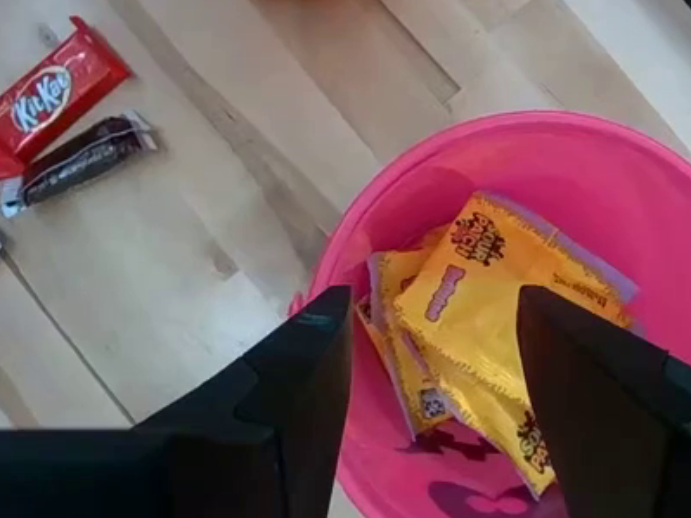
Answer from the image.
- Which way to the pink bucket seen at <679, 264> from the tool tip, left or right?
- Right for the pink bucket seen at <679, 264>.
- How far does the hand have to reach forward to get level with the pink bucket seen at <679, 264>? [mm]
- About 88 mm.
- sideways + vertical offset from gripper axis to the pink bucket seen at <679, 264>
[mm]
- Shift 91 mm right and 30 mm down.
